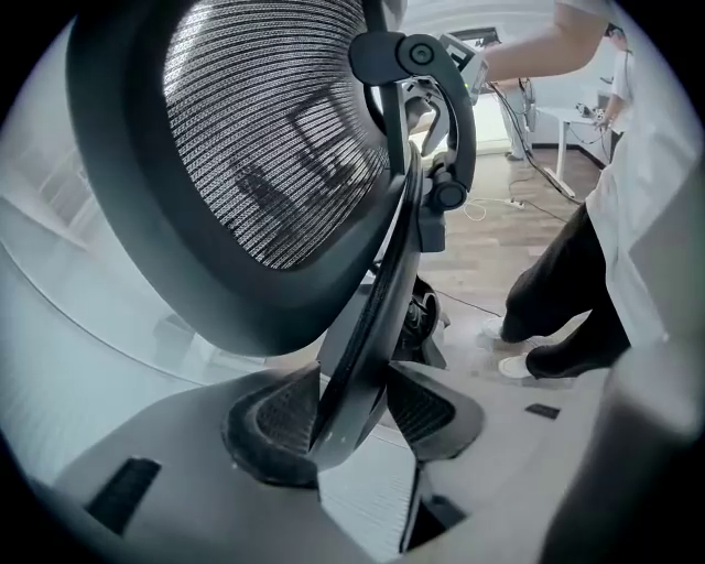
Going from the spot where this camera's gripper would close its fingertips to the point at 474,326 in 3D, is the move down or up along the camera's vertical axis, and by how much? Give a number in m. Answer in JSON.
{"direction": "down", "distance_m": 0.224}

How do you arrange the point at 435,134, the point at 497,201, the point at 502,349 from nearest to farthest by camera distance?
the point at 435,134, the point at 502,349, the point at 497,201

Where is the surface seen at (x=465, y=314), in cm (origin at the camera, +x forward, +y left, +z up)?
(94.1, -71.5, -21.2)

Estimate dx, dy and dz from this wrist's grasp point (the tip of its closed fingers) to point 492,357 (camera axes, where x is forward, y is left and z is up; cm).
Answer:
(61.8, -77.7, -37.6)

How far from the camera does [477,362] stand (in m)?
0.757

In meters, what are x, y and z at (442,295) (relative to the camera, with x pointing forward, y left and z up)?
(1.085, -0.620, -0.100)

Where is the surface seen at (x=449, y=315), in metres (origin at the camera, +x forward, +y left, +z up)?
(0.986, -0.627, -0.223)

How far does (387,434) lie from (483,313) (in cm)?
92.2

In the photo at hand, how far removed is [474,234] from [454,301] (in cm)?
66.3

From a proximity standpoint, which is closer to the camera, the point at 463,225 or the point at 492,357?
the point at 492,357

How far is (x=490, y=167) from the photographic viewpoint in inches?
60.16

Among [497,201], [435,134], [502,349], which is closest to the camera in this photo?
[435,134]

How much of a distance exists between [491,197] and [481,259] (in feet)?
2.788

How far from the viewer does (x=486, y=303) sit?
903 mm

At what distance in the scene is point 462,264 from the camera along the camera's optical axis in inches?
44.43

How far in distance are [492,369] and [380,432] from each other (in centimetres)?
72.3

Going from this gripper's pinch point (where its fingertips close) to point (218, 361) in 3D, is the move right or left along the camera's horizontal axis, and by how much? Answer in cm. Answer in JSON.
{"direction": "left", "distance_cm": 87.3}

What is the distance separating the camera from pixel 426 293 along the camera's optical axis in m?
0.381

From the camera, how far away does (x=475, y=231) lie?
3.974 feet

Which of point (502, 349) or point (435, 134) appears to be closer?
point (435, 134)

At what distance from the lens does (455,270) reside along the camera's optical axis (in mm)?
1134

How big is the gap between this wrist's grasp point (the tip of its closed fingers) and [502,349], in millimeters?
1091

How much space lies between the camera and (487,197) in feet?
4.348

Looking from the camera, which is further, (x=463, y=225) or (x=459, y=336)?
(x=463, y=225)

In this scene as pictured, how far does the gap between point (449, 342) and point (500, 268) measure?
658 millimetres

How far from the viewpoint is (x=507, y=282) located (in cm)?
89.0

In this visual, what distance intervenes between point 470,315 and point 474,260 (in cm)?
44.8
